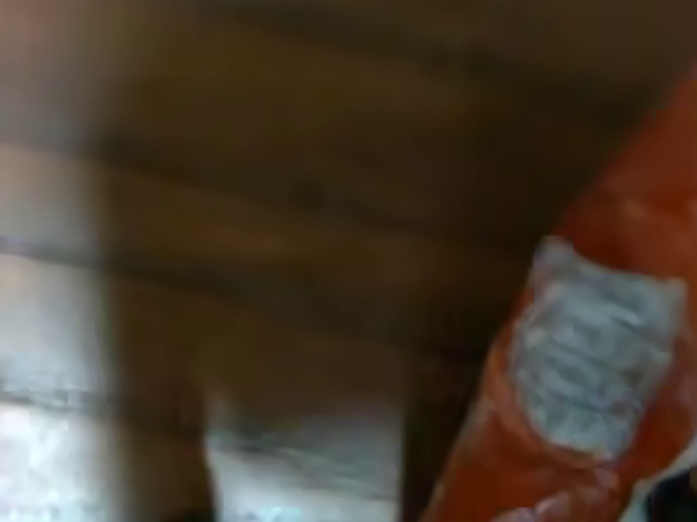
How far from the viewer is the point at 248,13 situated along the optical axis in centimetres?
8.4

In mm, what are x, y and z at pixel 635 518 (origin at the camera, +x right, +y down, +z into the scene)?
(31, 28, 83)

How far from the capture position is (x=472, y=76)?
8.7cm

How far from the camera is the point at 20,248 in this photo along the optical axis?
89 millimetres

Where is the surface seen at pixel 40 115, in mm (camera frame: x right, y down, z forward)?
(-32, -15, 86)

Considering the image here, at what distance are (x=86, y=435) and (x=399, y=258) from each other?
0.138ft

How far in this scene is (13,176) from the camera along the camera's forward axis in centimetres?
8.7

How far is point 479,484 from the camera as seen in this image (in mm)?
84

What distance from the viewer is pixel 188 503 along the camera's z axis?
0.318ft

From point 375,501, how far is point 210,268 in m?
0.036

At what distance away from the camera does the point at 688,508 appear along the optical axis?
0.270 ft

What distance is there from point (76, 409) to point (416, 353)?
40 mm

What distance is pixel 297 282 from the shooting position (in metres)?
0.091

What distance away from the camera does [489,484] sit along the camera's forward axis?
0.275 feet

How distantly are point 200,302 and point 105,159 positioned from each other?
1.9 cm

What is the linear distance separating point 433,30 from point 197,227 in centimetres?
3.4

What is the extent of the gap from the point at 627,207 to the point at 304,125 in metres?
0.036

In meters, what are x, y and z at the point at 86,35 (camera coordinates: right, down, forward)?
(-0.027, -0.023, 0.084)
